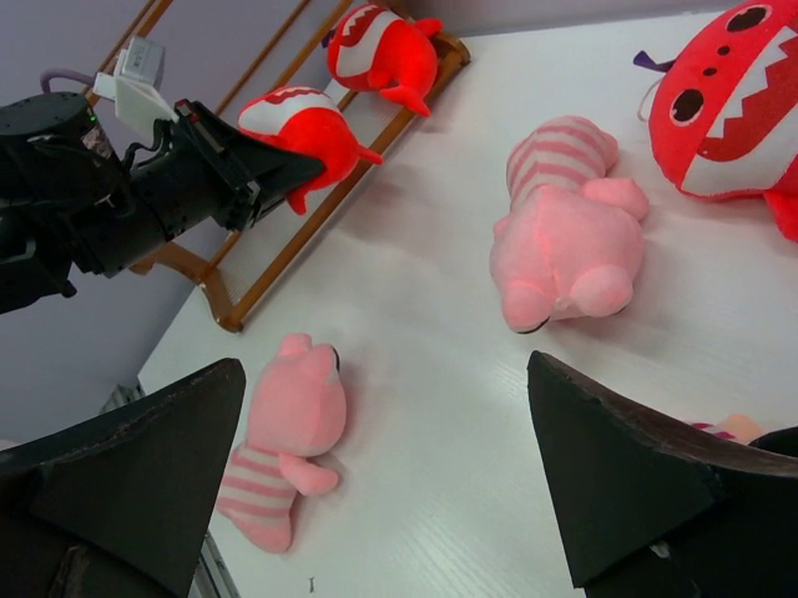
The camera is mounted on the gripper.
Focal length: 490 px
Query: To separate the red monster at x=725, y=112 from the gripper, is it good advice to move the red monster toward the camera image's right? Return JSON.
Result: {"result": "yes"}
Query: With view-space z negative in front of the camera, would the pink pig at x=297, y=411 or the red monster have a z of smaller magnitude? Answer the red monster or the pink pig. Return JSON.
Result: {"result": "the red monster"}
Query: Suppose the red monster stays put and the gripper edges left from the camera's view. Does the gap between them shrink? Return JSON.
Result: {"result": "no"}
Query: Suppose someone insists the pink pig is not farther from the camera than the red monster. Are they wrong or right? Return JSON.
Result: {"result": "wrong"}
